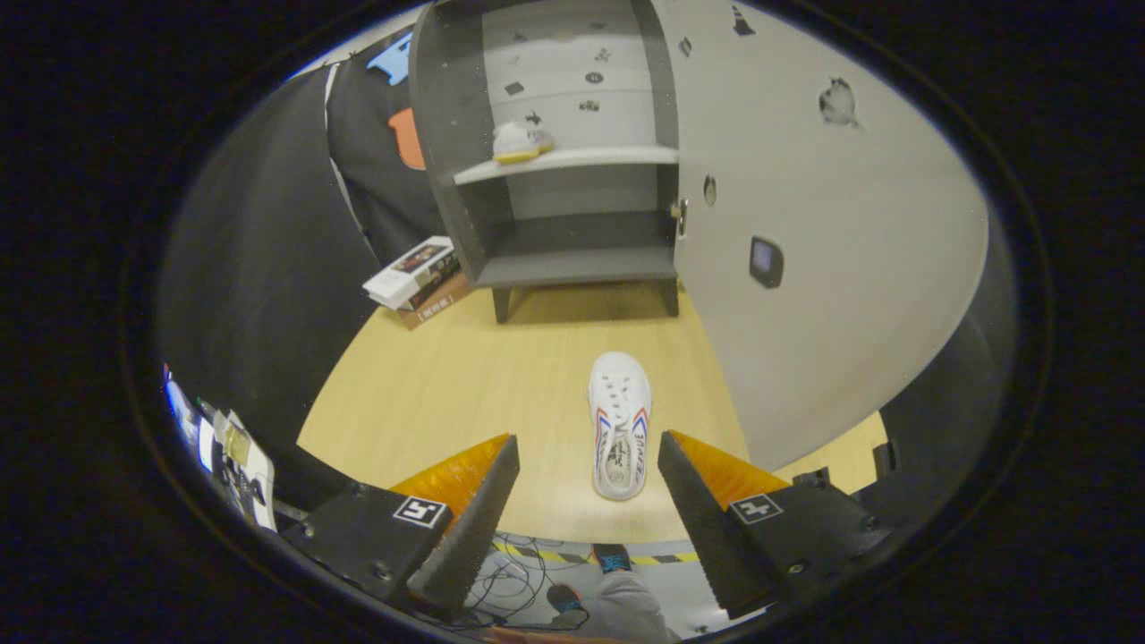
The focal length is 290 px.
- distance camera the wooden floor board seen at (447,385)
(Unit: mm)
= 474
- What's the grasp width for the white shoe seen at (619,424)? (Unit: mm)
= 66
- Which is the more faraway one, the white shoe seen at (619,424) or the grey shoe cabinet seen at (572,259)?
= grey shoe cabinet
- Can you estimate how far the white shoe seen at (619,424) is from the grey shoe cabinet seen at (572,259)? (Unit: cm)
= 32.0
